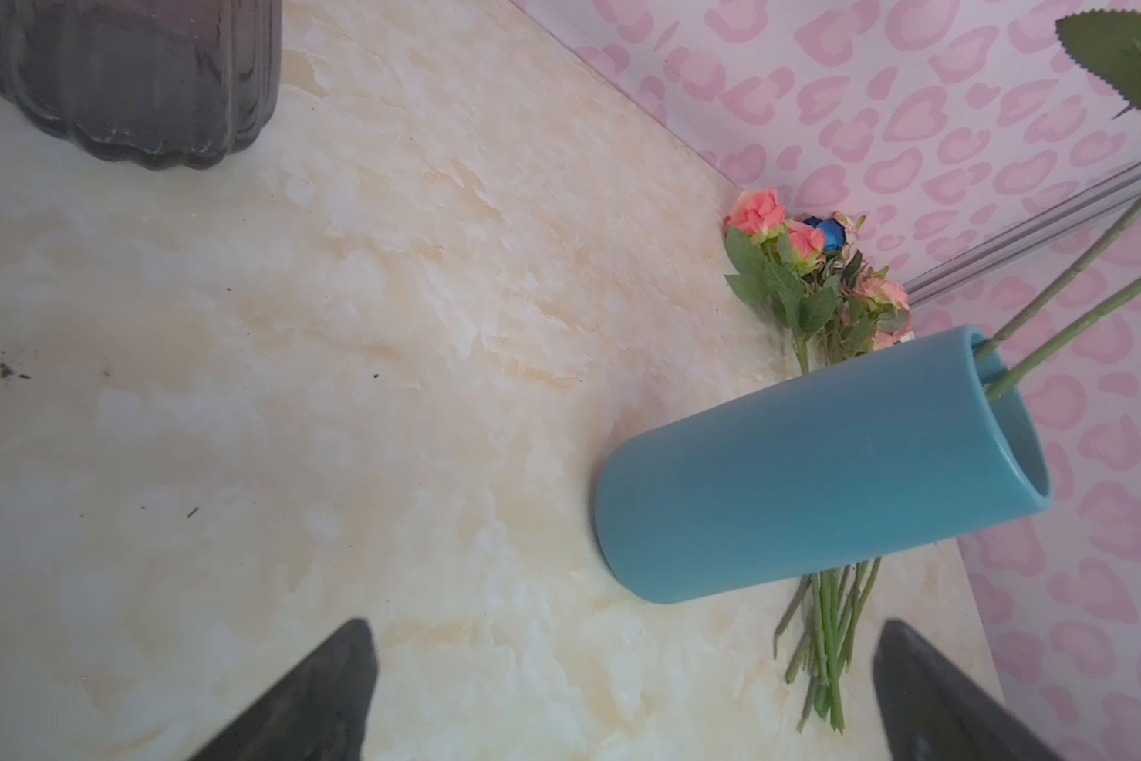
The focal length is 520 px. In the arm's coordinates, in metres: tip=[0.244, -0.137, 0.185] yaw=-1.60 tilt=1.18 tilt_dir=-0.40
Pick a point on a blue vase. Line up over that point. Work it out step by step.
Blue vase: pixel (867, 458)
Going straight down, the gripper lands at: (322, 689)
Offset right in the image ≈ 0.136 m
Offset up in the image ≈ 0.071 m
Image right, in the arm's axes = (cos(yaw), sin(yaw)) = (cos(-1.60), sin(-1.60)) = (-0.029, -1.000)
Image up, in the arm's axes = (-sin(yaw), cos(yaw)) = (1.000, -0.029)
Move = offset right × image right + offset up × image up = 0.136 × (-0.029, -1.000) + 0.071 × (1.000, -0.029) = (0.067, -0.138) m
Target = tip + move = (0.244, -0.137) + (0.067, -0.138) = (0.311, -0.275) m
Distance to move = √(0.067² + (-0.138)²) = 0.153 m
Already lined up (within 0.02 m)? 0.153 ≥ 0.02, so no
